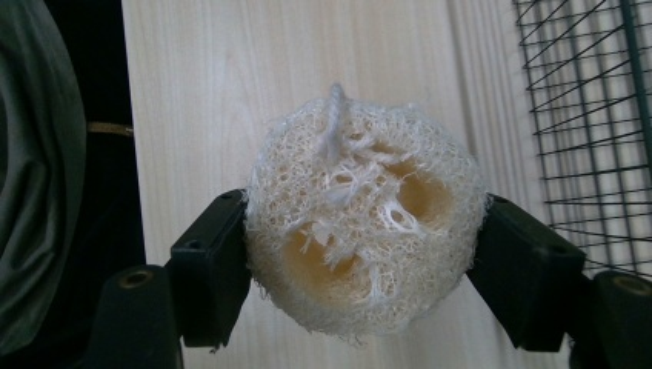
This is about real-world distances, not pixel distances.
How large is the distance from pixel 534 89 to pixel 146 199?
24.5 centimetres

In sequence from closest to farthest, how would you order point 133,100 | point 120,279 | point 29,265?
point 120,279
point 133,100
point 29,265

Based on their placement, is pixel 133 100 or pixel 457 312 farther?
pixel 133 100

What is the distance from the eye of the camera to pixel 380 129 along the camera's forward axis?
67mm

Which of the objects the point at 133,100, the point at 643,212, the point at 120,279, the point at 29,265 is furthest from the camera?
the point at 29,265

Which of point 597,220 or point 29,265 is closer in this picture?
point 597,220

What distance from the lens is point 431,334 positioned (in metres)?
0.194

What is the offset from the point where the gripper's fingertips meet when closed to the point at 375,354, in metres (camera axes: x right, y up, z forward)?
(0.021, -0.091, 0.084)

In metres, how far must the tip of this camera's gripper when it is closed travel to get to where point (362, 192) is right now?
0.044

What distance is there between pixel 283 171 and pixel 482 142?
0.537 feet

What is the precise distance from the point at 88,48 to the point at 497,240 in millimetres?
402

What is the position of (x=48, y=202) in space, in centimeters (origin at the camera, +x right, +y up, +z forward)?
(-23.6, -1.4, 28.3)

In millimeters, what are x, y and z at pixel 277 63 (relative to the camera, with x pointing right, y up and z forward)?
(-30, 77, 210)

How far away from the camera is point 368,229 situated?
0.069m

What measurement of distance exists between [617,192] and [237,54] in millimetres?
238

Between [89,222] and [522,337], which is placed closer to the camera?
[522,337]

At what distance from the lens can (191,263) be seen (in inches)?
2.56

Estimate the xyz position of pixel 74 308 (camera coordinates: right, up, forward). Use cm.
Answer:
(-22.6, -11.1, 29.8)

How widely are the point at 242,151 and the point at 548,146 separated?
0.182 m

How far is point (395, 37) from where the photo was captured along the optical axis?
0.203 metres

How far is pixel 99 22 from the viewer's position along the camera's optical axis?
331mm

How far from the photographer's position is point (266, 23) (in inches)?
8.34

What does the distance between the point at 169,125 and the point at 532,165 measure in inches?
8.78

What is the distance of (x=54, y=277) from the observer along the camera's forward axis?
293 millimetres

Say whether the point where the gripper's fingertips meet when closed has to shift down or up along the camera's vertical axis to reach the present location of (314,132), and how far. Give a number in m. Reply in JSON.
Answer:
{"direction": "up", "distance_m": 0.019}

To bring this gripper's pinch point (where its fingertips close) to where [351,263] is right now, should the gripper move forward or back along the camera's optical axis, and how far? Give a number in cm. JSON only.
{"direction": "back", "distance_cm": 4.0}

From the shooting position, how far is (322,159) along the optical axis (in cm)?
6.7
